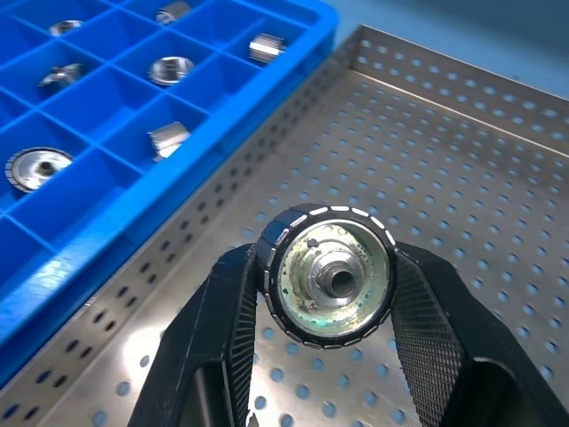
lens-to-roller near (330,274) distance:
0.086 meters
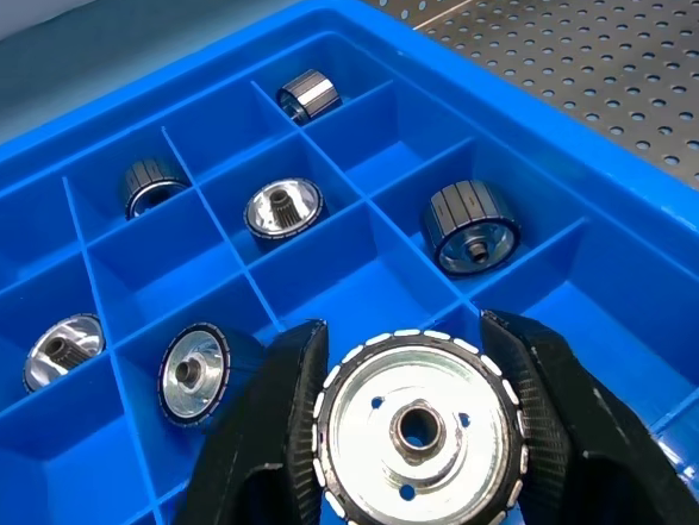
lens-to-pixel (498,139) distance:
0.172 meters
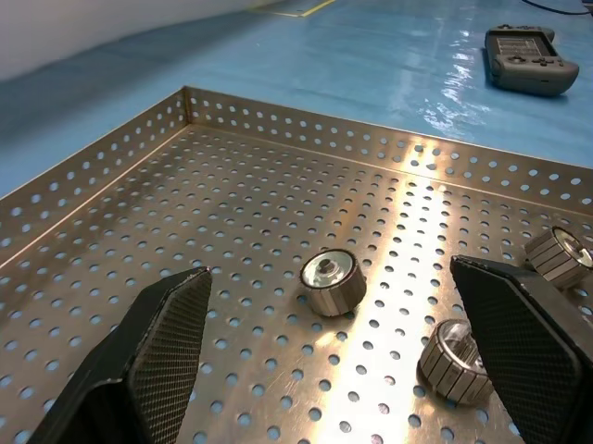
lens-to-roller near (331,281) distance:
0.202 meters
